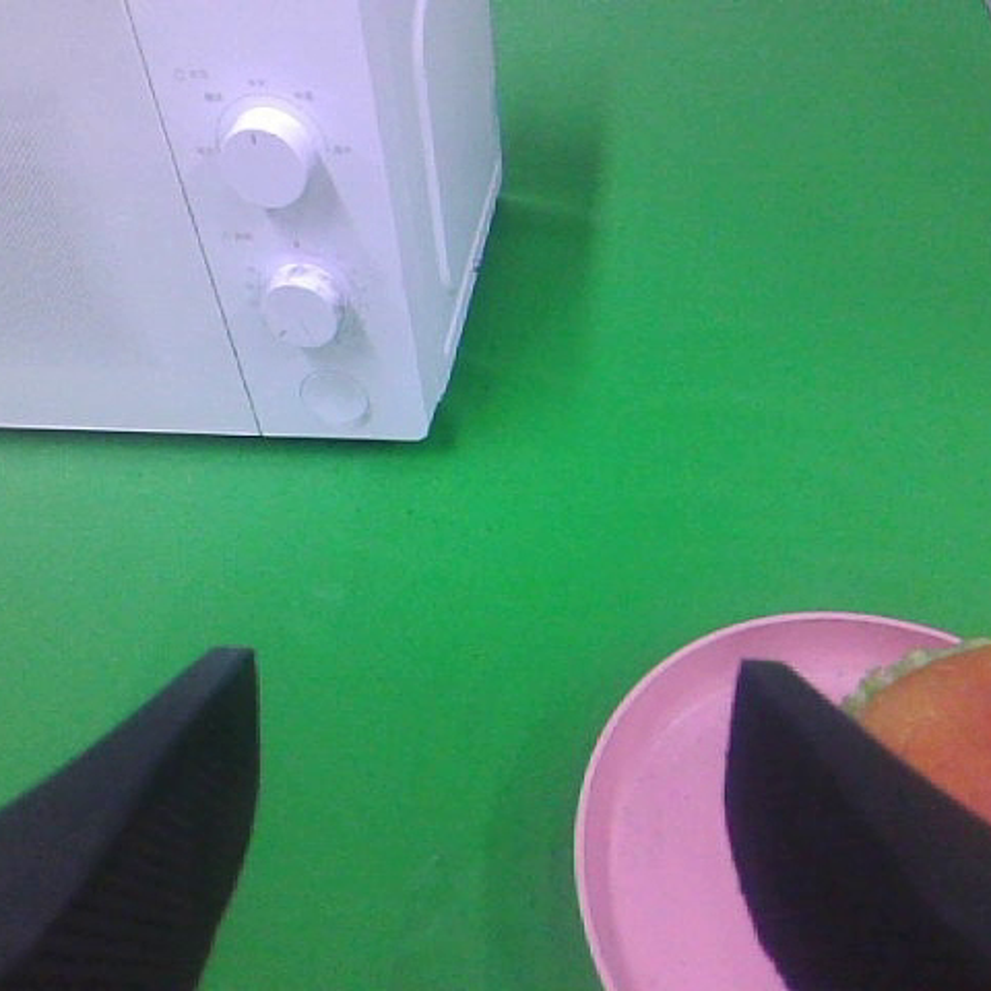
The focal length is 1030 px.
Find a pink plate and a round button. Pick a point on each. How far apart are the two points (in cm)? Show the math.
Pink plate: pixel (663, 913), depth ≈ 36.4 cm
Round button: pixel (265, 145), depth ≈ 41.2 cm
Difference across the image ≈ 32.1 cm
Depth difference = 41.2 − 36.4 = 4.8 cm
Total distance = √(difference across the image² + depth difference²) = √(32.1² + 4.8²) = 32.5 cm
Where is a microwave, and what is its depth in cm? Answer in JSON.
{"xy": [133, 215], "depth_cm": 45.7}
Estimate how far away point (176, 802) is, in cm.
9.8
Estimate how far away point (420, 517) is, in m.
0.527
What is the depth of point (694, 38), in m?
0.858
